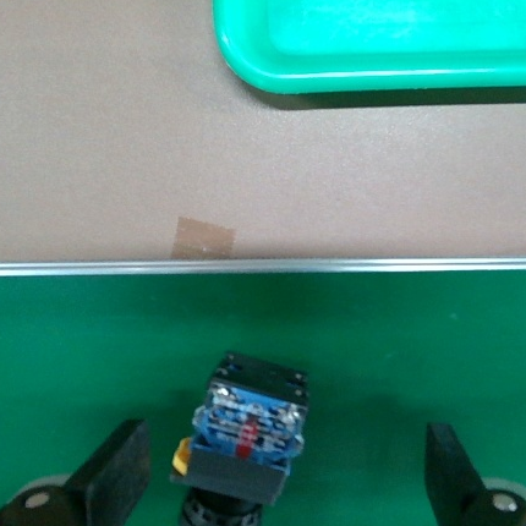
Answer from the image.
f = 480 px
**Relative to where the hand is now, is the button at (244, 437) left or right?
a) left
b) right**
a

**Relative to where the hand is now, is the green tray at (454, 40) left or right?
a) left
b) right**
b

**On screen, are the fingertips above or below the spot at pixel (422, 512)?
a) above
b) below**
a

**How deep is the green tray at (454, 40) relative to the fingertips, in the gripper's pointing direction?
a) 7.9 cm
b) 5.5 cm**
a

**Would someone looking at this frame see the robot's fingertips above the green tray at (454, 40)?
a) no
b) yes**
a

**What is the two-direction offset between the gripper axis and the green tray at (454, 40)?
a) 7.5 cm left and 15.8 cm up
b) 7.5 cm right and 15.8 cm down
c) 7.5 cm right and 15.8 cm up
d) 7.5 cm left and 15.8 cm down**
c

